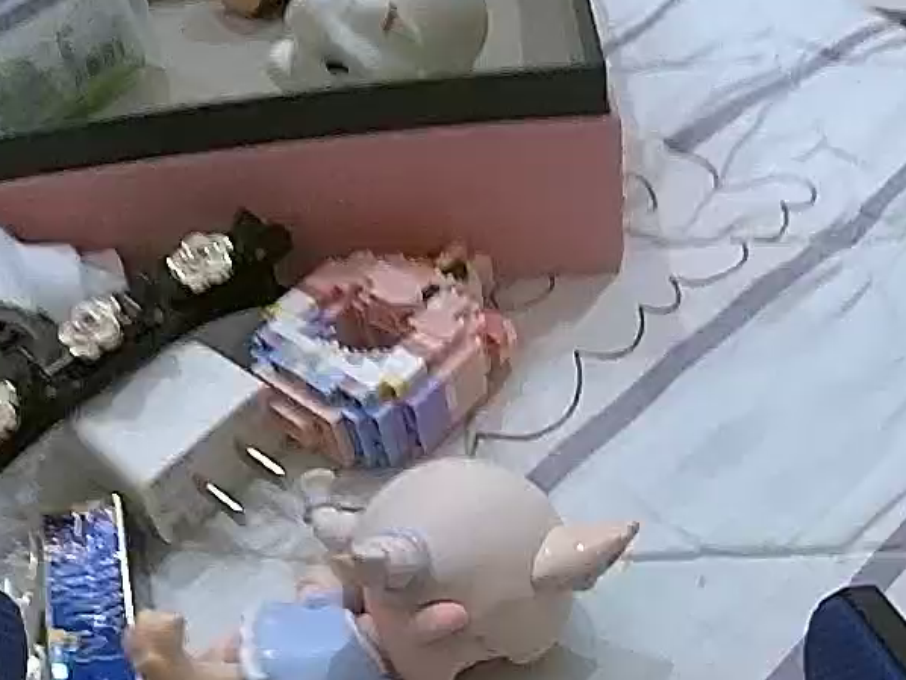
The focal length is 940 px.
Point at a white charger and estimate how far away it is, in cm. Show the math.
Pixel: (179, 436)
Opposite edges: (120, 492), (261, 385)
Apparent size = √((261 - 120)² + (492 - 385)²) = 177 px
Actual size ≈ 3.9 cm
Depth = focal length · actual size / apparent size = 940 · 3.9 / 177 = 20.7 cm
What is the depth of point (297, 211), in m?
0.23
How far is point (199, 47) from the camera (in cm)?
36.8
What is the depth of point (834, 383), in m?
0.20
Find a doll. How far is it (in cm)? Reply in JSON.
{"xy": [456, 565], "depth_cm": 15.1}
